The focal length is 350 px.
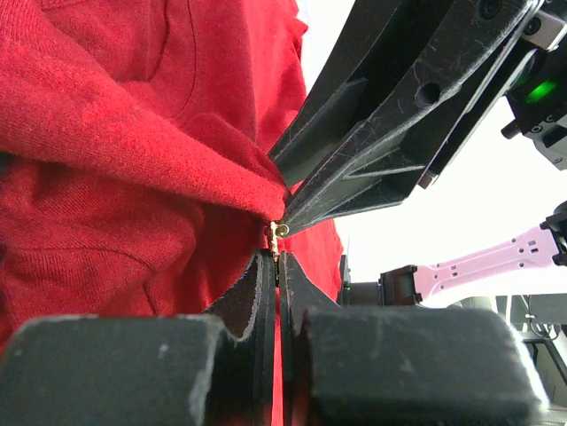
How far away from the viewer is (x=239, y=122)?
186 millimetres

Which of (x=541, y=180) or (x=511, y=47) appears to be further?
(x=541, y=180)

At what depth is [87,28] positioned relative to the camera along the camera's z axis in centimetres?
12.2

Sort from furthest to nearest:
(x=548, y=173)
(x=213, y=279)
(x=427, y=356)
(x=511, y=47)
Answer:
(x=548, y=173) > (x=213, y=279) > (x=511, y=47) > (x=427, y=356)

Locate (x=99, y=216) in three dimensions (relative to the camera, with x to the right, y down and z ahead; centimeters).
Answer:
(-6.2, 0.0, 11.6)

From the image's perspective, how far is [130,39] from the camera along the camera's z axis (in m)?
0.143

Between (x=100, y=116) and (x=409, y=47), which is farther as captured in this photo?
(x=409, y=47)

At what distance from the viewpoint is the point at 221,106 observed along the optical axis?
0.184 meters

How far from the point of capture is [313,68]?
61.2cm

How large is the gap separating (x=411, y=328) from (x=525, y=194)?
892 millimetres

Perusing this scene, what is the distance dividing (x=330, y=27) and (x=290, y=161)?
23.50 inches

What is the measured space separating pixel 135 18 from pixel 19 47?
0.079 m

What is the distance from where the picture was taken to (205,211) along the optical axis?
0.526 feet

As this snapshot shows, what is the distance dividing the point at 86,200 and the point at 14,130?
3.3 cm

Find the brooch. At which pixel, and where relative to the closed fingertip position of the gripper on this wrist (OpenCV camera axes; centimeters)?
(282, 229), offset (0.2, -1.2, -0.4)

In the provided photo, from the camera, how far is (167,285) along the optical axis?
15.4cm

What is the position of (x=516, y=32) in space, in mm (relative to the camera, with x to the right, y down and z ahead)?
(82, -65, 122)

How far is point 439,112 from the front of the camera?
14.8 cm
